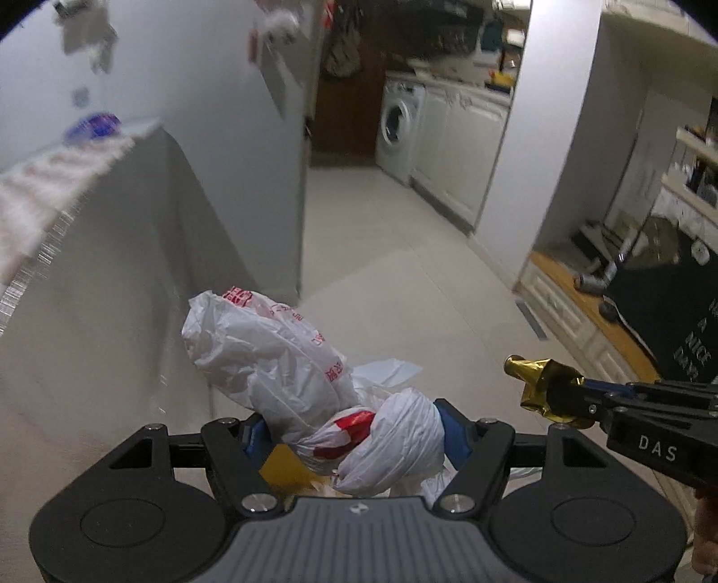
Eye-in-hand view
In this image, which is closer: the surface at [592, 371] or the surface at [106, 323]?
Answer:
the surface at [106, 323]
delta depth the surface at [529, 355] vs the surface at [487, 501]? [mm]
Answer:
Approximately 1190 mm.
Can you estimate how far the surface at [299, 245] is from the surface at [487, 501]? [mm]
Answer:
It comes to 1157 mm.
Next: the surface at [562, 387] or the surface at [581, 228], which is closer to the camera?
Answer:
The surface at [562, 387] is nearer.
